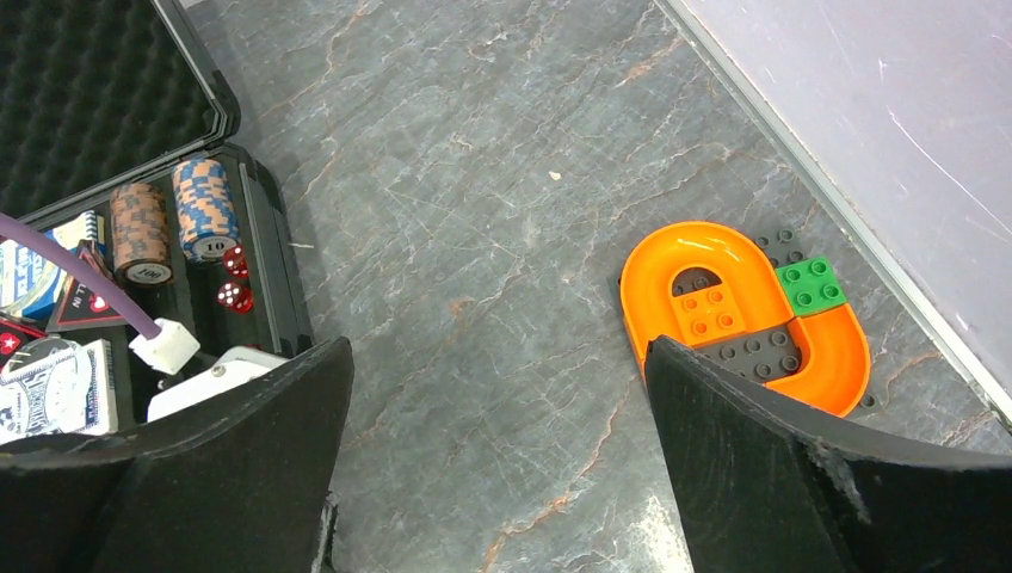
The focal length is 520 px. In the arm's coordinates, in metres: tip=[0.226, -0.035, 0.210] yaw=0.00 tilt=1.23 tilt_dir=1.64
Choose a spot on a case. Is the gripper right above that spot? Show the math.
Case: pixel (117, 98)
Spot straight below the gripper: (556, 415)
Gap right in the image ≈ -0.324 m
Gap up in the image ≈ 0.235 m
Image right, in the arm's axes = (cos(yaw), sin(yaw)) = (cos(0.00), sin(0.00)) = (1.000, 0.000)
Image up, in the arm's axes = (-sin(yaw), cos(yaw)) = (0.000, 1.000)
Move = gap right · image right + gap up · image up = -0.324 · (1.000, 0.000) + 0.235 · (0.000, 1.000) = (-0.324, 0.235) m
Target = tip + move = (0.226, -0.035) + (-0.324, 0.235) = (-0.098, 0.200) m
Distance to move = √((-0.324)² + 0.235²) = 0.400 m
Lined up (within 0.02 m)? 0.400 ≥ 0.02, so no
